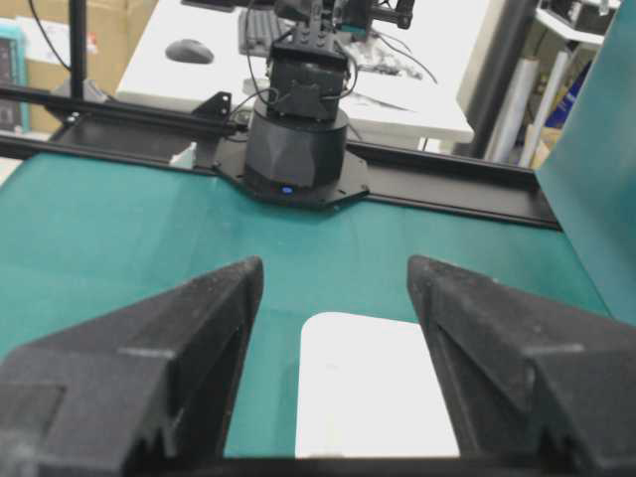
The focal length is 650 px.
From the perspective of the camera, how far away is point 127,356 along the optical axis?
87 mm

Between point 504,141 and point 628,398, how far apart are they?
2.43m

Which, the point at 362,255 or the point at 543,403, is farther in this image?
the point at 362,255

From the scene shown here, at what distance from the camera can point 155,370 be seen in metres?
0.08

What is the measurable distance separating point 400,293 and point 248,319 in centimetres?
56.2

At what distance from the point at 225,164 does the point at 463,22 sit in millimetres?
1641

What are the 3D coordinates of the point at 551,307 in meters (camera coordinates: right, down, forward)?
(0.039, 0.010, 0.106)

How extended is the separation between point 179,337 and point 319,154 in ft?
2.34

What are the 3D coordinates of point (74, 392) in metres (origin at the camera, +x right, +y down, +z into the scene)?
(-0.030, 0.018, 0.080)

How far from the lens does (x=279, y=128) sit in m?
0.78

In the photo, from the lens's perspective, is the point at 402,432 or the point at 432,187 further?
the point at 432,187

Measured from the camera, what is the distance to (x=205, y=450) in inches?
4.55

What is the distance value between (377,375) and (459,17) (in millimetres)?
1932

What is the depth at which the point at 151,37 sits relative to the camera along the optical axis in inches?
62.01

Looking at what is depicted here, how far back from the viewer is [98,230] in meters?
0.69

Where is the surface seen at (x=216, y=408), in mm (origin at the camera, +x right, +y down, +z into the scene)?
(-19, 30, 122)

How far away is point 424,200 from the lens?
0.89 metres

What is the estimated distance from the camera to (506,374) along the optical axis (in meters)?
0.10

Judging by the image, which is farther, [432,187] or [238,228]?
[432,187]

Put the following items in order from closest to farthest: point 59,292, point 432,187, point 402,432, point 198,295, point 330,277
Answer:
point 198,295
point 402,432
point 59,292
point 330,277
point 432,187

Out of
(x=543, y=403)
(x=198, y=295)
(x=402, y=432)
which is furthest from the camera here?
(x=402, y=432)

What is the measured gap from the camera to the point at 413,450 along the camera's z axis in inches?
19.67

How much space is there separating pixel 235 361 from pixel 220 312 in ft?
0.07
